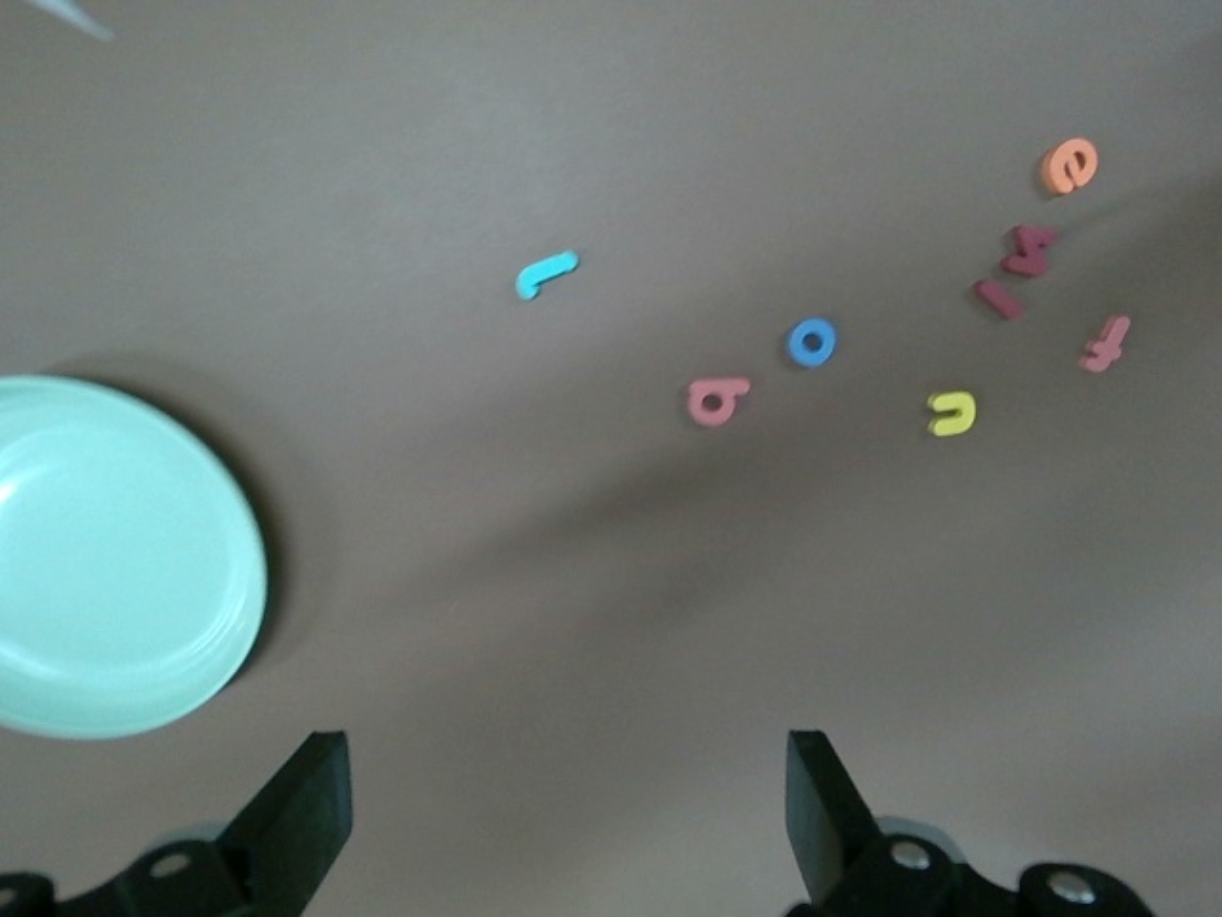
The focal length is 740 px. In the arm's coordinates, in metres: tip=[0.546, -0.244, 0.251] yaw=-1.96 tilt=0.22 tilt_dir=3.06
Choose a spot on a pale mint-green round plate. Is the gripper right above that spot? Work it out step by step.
Pale mint-green round plate: at (115, 554)
Going straight down, the gripper lands at: (566, 444)
Offset right in the image ≈ -0.249 m
Offset up in the image ≈ -0.051 m
Image right, in the arm's axes = (cos(yaw), sin(yaw)) = (cos(-1.96), sin(-1.96)) = (-0.379, -0.925)
Image up, in the arm's axes = (-sin(yaw), cos(yaw)) = (0.925, -0.379)
Move = offset right × image right + offset up × image up = -0.249 × (-0.379, -0.925) + (-0.051) × (0.925, -0.379) = (0.047, 0.250) m
Target = tip + move = (0.546, -0.244) + (0.047, 0.250) = (0.593, 0.006) m
Distance to move = √(0.047² + 0.250²) = 0.254 m
Lined up (within 0.02 m)? 0.254 ≥ 0.02, so no
